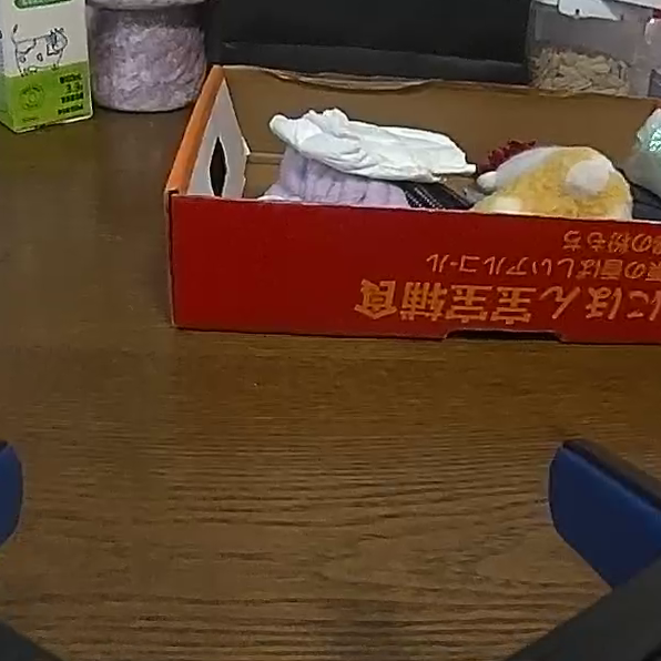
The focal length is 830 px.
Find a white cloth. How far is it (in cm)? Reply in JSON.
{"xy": [374, 151], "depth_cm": 43.9}
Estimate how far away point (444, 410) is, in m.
0.346
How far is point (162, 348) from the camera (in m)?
0.380
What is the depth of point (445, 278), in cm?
37.3
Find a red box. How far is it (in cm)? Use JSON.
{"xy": [250, 266], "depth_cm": 37.2}
